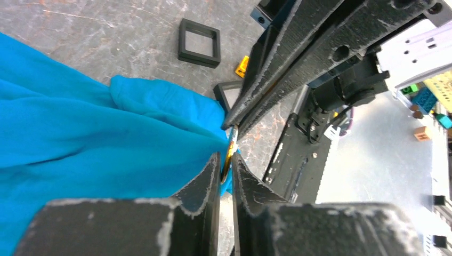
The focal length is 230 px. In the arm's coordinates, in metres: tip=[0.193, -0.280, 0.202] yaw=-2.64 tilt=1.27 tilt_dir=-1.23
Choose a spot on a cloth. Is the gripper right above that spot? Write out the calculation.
Cloth: at (120, 141)
Spot straight below the gripper: (171, 184)
Gap right in the picture ≈ -0.064 m
Gap up in the picture ≈ 0.048 m
Picture right, in the arm's axes = (cos(yaw), sin(yaw)) = (cos(-2.64), sin(-2.64)) = (-0.877, -0.481)
Picture up, in the arm's axes = (-sin(yaw), cos(yaw)) = (0.481, -0.877)
Move = gap right × picture right + gap up × picture up = -0.064 × (-0.877, -0.481) + 0.048 × (0.481, -0.877) = (0.079, -0.011) m
Target = tip + move = (0.193, -0.280) + (0.079, -0.011) = (0.272, -0.291) m
Length of the move = √(0.079² + (-0.011)²) = 0.080 m
Lined up (within 0.02 m)? 0.080 ≥ 0.02, so no
